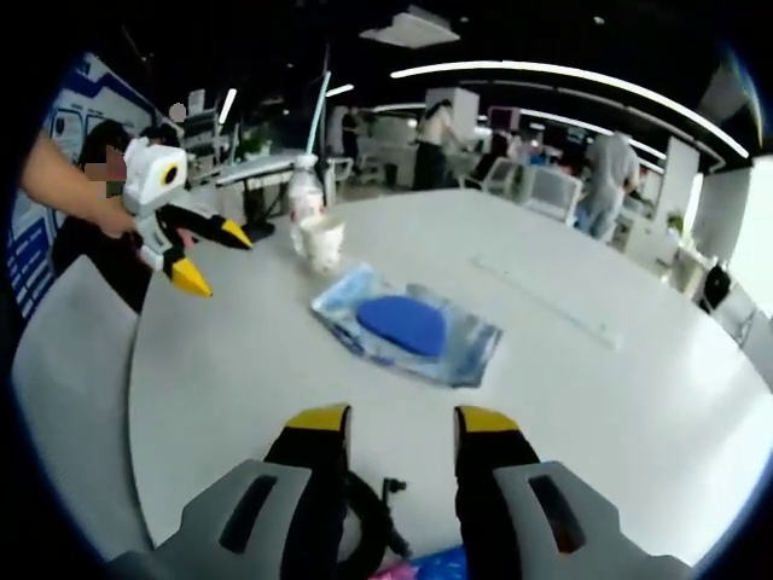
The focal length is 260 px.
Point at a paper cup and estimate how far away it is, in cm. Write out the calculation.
Location: (326, 241)
Edges: (303, 243), (341, 243)
Span in pixels = 341 - 303 = 38 px
Physical span ~ 5.3 cm
Depth = focal length * physical span / span in pixels = 260 * 5.3 / 38 = 36.3 cm
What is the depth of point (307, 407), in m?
0.203
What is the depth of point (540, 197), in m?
1.810
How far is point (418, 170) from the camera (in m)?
3.363
